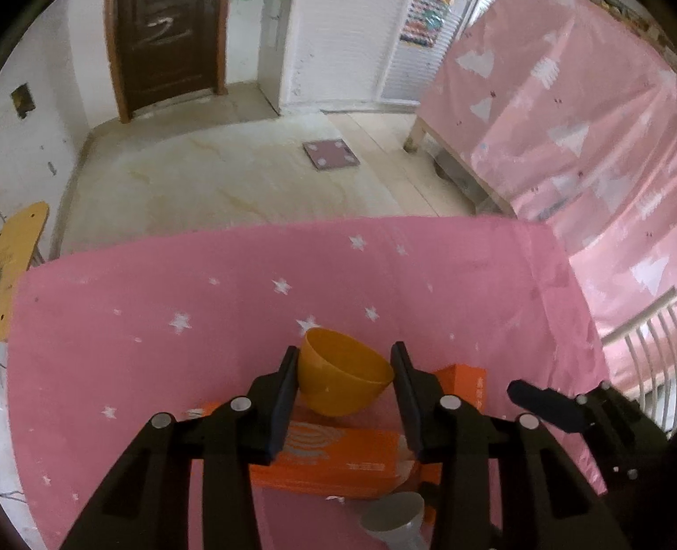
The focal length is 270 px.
> Where in the image do you see a yellow-orange bowl, and how far from the camera (in mm)? If it isn't there, say "None".
(343,378), 92mm
> In three-dimensional space, how far apart are the spot at pixel (162,199) and the spot at pixel (279,220)? A rough figure will do.
622mm
> Give the pixel coordinates of a pink star cloth. If it isn't there, say "None".
(166,301)
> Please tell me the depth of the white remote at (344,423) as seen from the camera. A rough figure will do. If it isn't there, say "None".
None
> Based on this photo, what's the distance between the small pink scale at (330,154) and the spot at pixel (150,154)? A rough figure will do. If it isn't there, say "None".
1107mm
